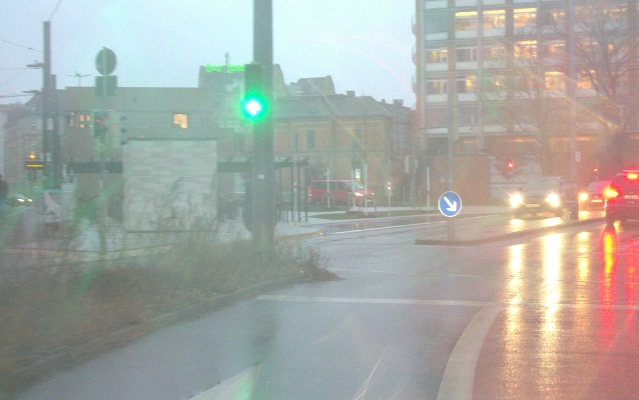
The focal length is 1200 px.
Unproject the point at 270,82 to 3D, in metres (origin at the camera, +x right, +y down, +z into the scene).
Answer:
(-0.74, -1.79, 18.29)

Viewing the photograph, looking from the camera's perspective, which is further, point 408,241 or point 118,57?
point 408,241

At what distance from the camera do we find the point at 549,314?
2778cm

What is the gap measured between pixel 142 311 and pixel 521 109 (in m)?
17.6

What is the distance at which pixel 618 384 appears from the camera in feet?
30.6

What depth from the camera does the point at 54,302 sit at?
1032cm

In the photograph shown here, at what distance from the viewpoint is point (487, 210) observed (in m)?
28.2

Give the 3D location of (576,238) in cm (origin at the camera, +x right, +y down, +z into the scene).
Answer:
(597, 90, 2792)

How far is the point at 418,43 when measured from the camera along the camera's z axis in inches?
1106

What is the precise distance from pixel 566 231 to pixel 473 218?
85.0 inches

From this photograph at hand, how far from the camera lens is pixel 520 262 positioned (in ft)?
92.0

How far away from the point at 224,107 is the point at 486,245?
4803cm

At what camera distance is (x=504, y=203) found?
1107 inches

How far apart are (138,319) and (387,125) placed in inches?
680

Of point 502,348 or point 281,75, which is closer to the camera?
point 281,75

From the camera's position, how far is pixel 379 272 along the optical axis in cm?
2850

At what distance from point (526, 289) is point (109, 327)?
1853 centimetres

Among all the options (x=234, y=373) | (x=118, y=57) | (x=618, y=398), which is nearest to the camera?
(x=618, y=398)

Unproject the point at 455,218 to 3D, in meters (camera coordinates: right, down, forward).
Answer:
(3.21, 0.43, 28.33)

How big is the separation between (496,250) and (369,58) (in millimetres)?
5395

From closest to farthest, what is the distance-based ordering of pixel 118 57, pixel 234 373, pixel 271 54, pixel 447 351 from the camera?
pixel 234 373
pixel 271 54
pixel 118 57
pixel 447 351

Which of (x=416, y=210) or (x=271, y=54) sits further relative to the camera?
(x=416, y=210)

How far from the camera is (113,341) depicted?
10687 mm
